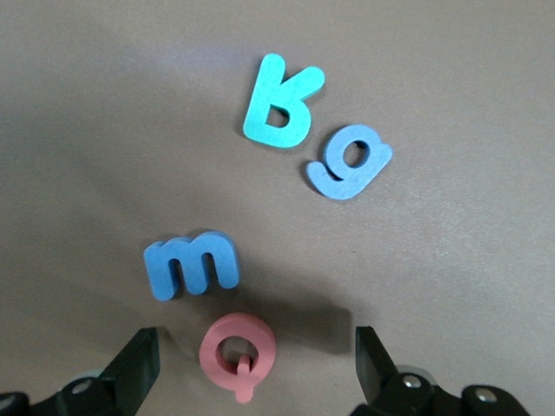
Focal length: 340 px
Query: to reach the blue letter at column 276, row 94 the gripper should move how much each direction in its frame
Give it in meters.
Result: right 0.009 m, up 0.108 m, back 0.020 m
